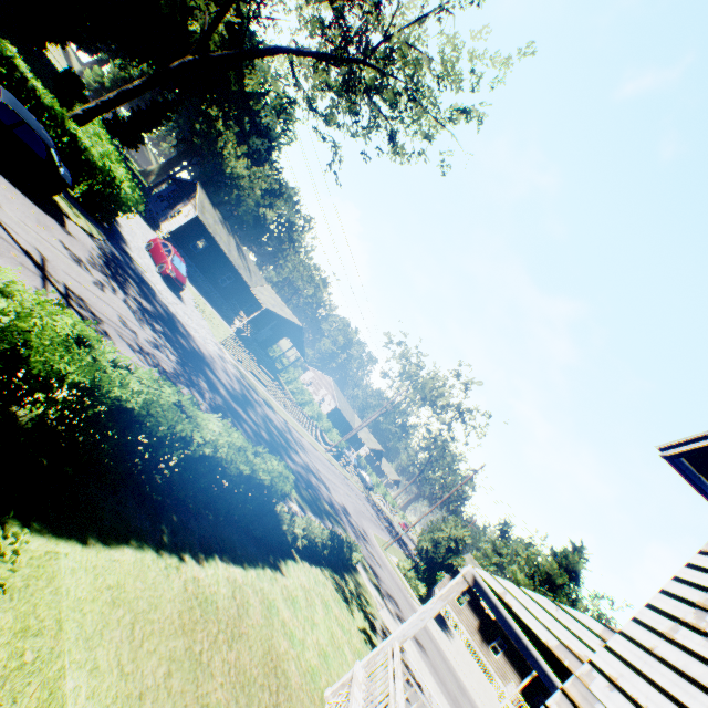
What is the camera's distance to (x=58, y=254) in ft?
36.0

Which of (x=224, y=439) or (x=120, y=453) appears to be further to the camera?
(x=224, y=439)

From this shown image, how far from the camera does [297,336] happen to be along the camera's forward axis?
44688mm

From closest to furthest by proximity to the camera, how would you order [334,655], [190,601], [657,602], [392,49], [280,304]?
[657,602]
[190,601]
[334,655]
[392,49]
[280,304]

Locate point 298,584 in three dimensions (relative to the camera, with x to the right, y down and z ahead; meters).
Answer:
(-1.69, 6.97, 10.70)

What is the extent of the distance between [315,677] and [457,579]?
3.98 meters

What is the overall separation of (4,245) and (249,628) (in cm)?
1050

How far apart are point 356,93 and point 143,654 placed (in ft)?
75.8

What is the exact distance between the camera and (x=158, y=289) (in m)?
20.0

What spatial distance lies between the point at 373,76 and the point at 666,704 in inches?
934

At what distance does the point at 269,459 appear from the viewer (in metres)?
9.99

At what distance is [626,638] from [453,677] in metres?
24.6

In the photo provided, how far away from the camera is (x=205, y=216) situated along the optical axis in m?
35.1

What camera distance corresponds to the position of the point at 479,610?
1511 inches

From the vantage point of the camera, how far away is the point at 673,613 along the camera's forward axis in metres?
3.82

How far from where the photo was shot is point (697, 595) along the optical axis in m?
3.80

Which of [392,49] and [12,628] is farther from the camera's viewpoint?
[392,49]

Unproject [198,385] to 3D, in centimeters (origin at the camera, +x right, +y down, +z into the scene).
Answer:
(-657, 133, 1495)

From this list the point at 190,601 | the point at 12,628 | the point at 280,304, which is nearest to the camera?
the point at 12,628

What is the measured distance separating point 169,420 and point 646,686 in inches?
273

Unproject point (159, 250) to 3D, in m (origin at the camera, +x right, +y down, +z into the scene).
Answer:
(-13.21, -7.04, 24.08)

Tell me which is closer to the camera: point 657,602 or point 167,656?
point 657,602

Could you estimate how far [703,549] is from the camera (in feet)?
14.0
